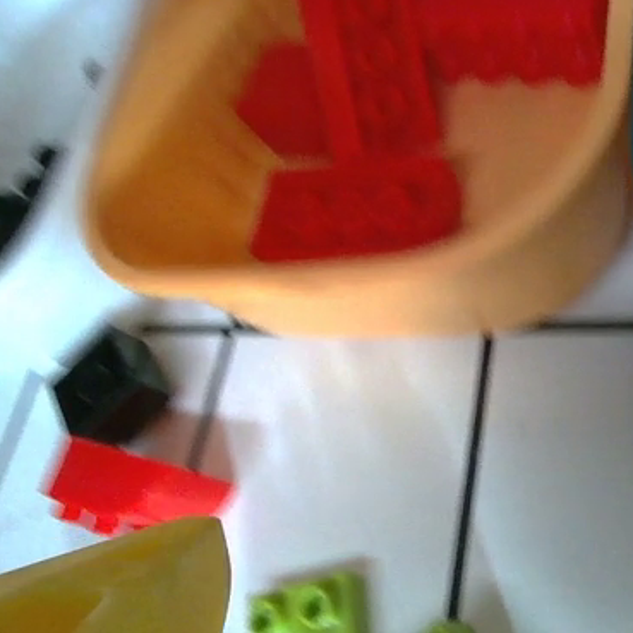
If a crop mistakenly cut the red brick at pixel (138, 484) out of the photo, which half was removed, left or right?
Left.
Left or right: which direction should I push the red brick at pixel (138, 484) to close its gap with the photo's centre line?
Right.
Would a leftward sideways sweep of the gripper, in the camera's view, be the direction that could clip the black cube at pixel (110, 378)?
Yes.
